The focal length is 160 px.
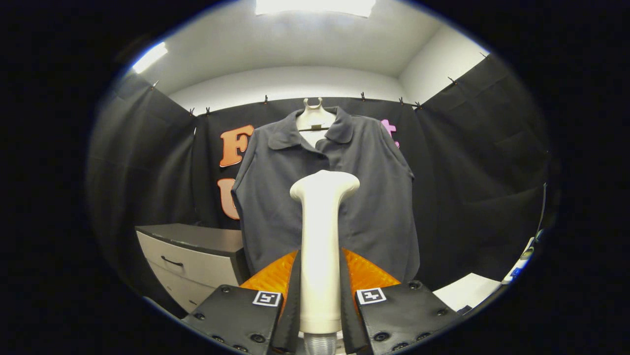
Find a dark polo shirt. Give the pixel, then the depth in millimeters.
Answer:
(364, 197), 367 millimeters

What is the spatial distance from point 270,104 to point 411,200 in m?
1.265

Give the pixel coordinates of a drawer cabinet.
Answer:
(197, 262)

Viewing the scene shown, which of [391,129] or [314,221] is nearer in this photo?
[314,221]

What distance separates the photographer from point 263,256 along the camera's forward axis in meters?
0.318

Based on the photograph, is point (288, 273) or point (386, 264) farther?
point (386, 264)

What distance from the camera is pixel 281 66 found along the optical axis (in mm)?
1639

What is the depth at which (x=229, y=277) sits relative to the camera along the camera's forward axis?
309 mm

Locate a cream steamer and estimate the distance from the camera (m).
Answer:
(321, 236), 0.122 m

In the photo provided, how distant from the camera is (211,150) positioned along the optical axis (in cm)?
102.5

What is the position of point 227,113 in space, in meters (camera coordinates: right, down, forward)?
(-0.780, -0.685, 1.089)

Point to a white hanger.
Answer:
(313, 118)

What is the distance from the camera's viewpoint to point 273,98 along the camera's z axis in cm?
118.1

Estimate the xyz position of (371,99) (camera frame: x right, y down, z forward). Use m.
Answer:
(0.453, -0.828, 1.158)

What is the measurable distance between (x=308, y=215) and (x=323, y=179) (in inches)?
2.08

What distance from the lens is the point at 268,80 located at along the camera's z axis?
1.560 meters

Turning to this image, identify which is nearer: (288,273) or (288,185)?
(288,273)

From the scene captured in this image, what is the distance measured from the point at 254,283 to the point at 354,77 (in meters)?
2.451

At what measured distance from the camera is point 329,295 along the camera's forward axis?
0.257 feet

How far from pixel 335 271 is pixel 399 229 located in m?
0.296

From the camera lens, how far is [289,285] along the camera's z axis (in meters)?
0.079
